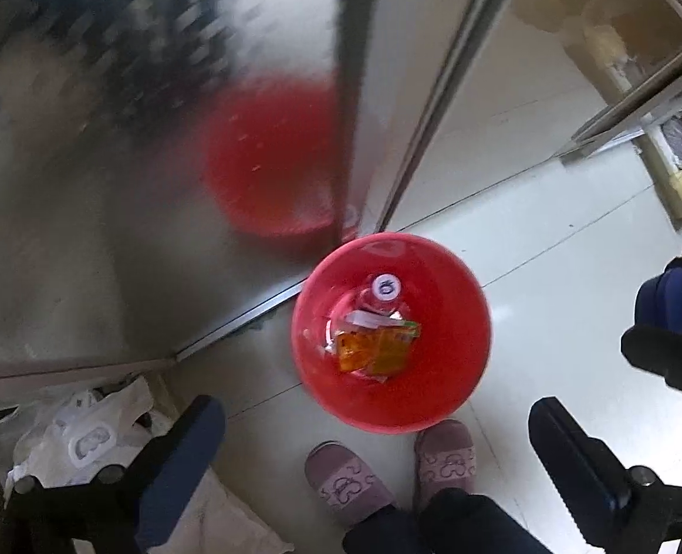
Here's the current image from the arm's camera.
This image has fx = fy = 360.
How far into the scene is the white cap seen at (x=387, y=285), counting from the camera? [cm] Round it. about 46cm
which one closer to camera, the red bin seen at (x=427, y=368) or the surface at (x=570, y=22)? the surface at (x=570, y=22)
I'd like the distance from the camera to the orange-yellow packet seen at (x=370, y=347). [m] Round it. about 0.51m
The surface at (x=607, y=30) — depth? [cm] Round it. about 15cm
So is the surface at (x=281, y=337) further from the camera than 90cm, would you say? no
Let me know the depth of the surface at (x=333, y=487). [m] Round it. about 0.48m
